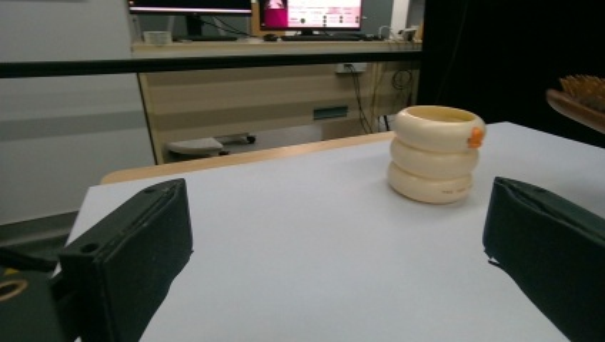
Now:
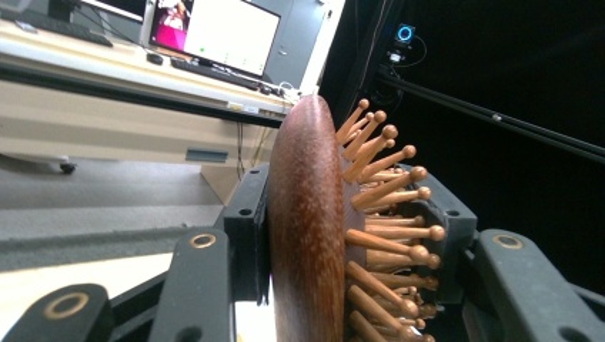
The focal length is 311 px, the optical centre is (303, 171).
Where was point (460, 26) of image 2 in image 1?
out of view
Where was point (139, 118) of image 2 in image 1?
[271, 91]
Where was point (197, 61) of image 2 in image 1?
[300, 33]
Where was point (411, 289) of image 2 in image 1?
out of view
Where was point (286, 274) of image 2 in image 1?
on the gripper
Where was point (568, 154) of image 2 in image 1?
out of view
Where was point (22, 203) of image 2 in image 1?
hidden
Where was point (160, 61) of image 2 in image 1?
[275, 38]
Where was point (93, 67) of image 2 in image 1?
[233, 54]
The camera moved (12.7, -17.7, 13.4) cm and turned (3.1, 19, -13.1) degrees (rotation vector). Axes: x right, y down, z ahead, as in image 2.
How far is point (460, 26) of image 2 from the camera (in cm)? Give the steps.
Match in image 1: out of view, so can't triangulate
Depth by eye ≈ 122.9 cm
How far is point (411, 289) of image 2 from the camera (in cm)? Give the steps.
Match in image 1: out of view, so can't triangulate
Depth by eye ≈ 8.4 cm
